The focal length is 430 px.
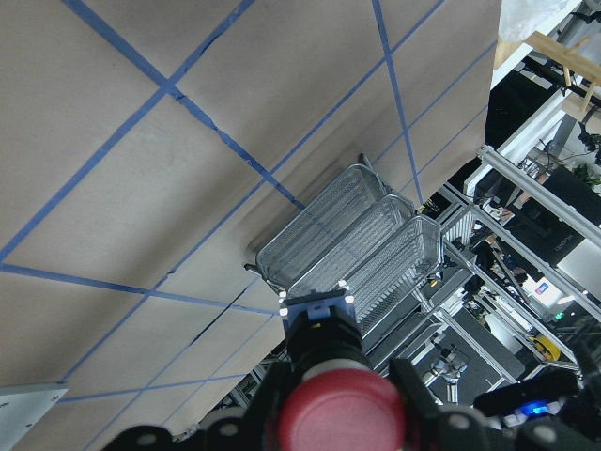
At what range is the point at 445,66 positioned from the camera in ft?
2.438

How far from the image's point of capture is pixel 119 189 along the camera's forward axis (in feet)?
1.487

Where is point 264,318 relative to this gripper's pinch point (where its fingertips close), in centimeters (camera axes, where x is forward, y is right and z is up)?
(88.9, -10.9, -16.7)

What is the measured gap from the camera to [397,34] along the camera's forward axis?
585mm

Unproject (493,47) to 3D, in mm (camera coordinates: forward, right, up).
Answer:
(819, 357, 335)

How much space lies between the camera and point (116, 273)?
54.9 cm

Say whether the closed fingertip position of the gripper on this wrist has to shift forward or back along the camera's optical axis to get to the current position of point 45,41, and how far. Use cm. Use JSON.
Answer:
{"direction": "forward", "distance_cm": 14.8}

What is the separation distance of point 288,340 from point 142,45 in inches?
11.78

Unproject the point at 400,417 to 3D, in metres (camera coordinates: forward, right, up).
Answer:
(0.124, 0.027, -0.055)

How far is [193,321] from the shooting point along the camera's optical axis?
0.799m

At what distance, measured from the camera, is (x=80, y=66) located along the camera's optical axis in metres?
0.337

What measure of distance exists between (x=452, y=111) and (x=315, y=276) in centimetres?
45.2

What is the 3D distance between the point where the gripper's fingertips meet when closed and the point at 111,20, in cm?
31.4

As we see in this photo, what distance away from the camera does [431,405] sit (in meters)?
0.121

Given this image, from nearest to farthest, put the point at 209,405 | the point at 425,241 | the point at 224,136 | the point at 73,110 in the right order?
the point at 73,110 < the point at 224,136 < the point at 425,241 < the point at 209,405

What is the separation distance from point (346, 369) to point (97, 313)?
544 mm

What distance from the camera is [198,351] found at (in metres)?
0.920

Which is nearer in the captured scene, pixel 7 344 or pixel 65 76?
pixel 65 76

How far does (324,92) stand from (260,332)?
711 millimetres

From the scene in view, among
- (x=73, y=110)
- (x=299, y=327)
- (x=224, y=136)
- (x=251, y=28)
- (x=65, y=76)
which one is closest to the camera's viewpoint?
(x=299, y=327)

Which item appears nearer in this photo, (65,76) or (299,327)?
(299,327)

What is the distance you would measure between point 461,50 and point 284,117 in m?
0.385

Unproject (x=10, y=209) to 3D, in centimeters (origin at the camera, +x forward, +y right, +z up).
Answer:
(38.5, -26.1, 1.4)

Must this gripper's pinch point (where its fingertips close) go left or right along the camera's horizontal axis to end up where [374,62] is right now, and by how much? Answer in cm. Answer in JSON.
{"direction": "right", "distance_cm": 8.3}

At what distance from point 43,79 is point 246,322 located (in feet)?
2.433

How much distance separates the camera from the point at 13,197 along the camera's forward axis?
1.244 ft

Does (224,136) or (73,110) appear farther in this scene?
(224,136)
